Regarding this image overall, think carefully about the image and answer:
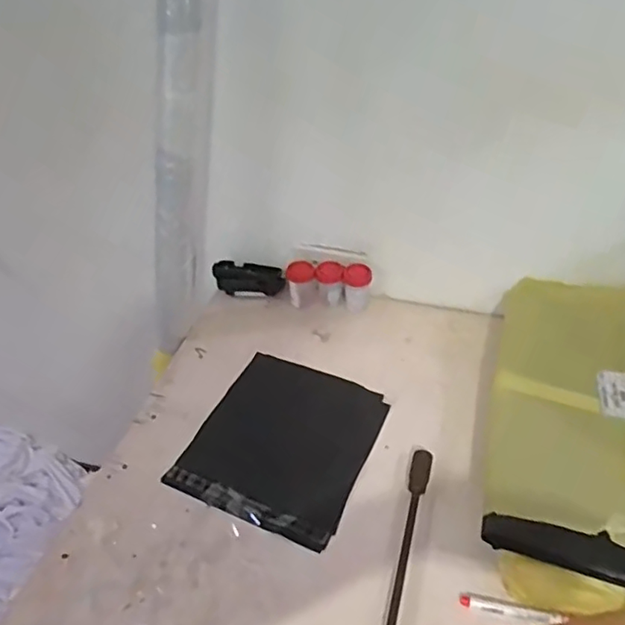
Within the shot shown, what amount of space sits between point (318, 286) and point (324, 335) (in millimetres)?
86

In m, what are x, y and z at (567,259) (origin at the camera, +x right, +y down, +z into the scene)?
(0.364, -0.076, 0.823)

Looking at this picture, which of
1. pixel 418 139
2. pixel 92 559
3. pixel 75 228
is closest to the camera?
pixel 92 559

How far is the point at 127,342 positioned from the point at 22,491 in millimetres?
544

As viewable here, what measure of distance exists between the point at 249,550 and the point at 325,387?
246mm

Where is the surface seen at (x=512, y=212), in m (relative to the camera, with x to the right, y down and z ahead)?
(0.277, -0.138, 0.797)

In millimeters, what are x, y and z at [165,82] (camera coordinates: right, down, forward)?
(-166, -260, 651)

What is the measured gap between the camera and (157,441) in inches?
28.93

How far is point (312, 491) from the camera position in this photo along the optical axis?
675 mm

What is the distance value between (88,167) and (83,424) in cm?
103.4

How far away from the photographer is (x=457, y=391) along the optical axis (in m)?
0.791

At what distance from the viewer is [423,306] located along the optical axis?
0.930 m

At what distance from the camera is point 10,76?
88.8cm

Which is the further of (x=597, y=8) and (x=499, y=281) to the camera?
(x=499, y=281)

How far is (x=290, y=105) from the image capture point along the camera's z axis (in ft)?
2.599

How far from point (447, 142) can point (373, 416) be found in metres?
0.375

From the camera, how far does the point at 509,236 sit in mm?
819

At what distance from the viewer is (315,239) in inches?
35.72

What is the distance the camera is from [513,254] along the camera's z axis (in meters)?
0.836

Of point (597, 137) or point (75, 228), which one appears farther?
point (75, 228)

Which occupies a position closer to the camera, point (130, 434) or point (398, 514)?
point (398, 514)

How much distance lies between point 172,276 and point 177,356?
0.126m

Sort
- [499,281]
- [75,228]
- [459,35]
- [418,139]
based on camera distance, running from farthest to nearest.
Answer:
1. [75,228]
2. [499,281]
3. [418,139]
4. [459,35]
